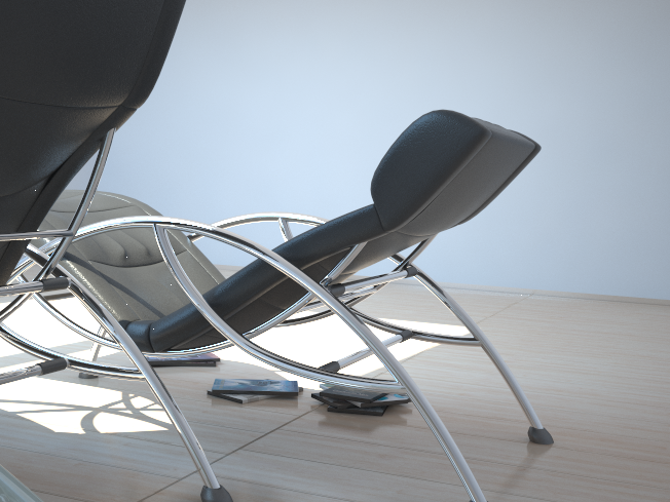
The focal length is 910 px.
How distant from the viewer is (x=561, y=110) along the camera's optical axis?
6739 mm

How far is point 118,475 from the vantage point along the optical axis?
2324 mm

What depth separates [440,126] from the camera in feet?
6.95

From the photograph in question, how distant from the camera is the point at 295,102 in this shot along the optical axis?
7.54m

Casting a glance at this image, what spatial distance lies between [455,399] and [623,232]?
373cm

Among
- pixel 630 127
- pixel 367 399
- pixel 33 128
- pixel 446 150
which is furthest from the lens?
pixel 630 127

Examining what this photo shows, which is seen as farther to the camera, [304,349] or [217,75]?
[217,75]

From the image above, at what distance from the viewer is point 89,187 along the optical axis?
215 centimetres

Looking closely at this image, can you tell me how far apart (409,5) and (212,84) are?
1.82 m

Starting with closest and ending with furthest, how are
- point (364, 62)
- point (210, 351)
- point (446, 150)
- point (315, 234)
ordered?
point (446, 150) < point (315, 234) < point (210, 351) < point (364, 62)

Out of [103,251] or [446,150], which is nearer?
[446,150]

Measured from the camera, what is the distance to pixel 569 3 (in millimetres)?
6681

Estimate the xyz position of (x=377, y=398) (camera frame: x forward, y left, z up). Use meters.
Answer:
(3.10, -0.15, -0.51)

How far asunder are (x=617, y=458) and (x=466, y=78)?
15.5 feet

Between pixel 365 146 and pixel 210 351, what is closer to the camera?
pixel 210 351

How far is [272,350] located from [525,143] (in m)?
1.97

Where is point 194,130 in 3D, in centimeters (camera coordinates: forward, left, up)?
(792, 121, 103)

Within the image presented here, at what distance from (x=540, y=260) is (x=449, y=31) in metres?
1.86

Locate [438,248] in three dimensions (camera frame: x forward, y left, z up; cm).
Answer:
(714, -81, 1)

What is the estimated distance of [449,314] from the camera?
5606 mm

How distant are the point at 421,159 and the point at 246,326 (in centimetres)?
78

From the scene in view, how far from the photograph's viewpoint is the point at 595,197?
6.68 m

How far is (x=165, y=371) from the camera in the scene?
363cm
